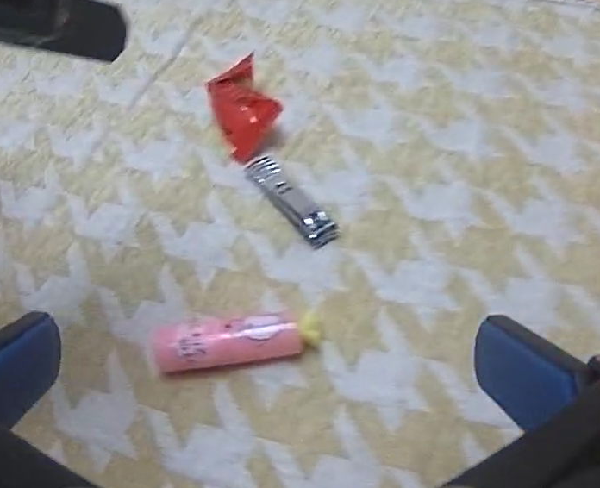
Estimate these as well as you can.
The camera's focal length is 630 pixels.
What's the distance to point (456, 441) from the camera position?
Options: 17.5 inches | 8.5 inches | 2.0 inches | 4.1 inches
8.5 inches
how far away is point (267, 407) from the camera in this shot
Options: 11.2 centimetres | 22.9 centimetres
22.9 centimetres
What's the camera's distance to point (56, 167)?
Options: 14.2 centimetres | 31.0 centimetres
31.0 centimetres
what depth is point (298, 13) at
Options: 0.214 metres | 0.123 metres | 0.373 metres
0.373 metres
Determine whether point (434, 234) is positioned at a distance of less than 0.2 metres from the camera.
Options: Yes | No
No
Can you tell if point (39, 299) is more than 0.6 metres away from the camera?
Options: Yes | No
No
